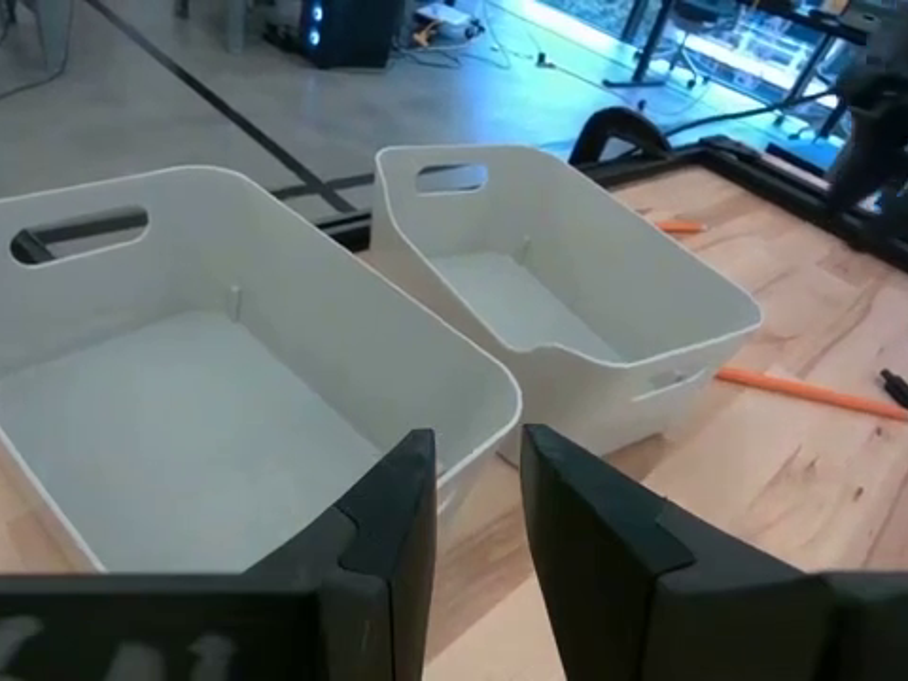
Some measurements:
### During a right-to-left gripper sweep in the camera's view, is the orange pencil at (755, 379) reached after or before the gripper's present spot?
before

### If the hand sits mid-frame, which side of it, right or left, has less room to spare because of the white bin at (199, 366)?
left

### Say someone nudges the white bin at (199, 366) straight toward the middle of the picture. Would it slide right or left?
right

